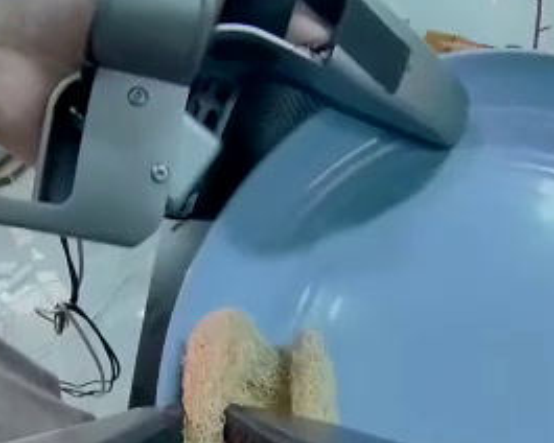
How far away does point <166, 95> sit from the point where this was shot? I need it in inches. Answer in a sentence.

That's 3.7 inches.

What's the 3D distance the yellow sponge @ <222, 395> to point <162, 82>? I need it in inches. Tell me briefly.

About 3.8 inches, straight-line.

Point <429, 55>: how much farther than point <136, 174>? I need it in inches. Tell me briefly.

Roughly 1.2 inches.

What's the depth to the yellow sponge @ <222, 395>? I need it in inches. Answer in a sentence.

I'd estimate 3.0 inches.

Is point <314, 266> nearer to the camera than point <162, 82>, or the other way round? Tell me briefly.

point <162, 82>

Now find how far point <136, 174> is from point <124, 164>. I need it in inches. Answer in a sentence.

They're about 0.2 inches apart.

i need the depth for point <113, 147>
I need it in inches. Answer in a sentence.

It's about 3.6 inches away.

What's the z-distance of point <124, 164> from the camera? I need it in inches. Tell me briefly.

Around 3.7 inches.

